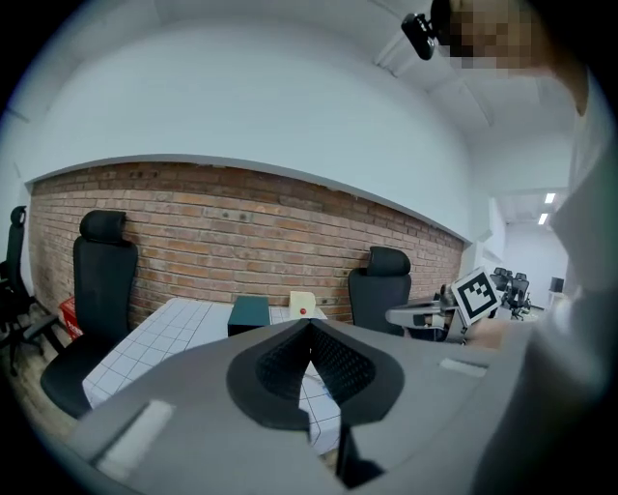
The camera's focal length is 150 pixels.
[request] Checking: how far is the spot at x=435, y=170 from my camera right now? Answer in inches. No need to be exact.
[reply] 35 in
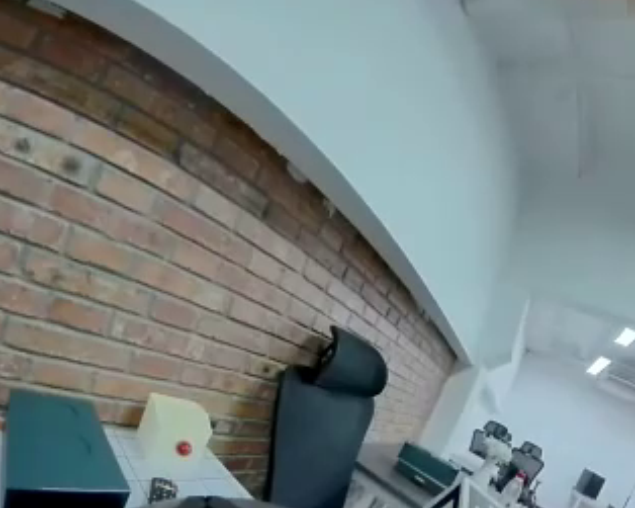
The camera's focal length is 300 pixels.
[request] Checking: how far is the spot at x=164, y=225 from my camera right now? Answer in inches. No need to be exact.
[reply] 21 in
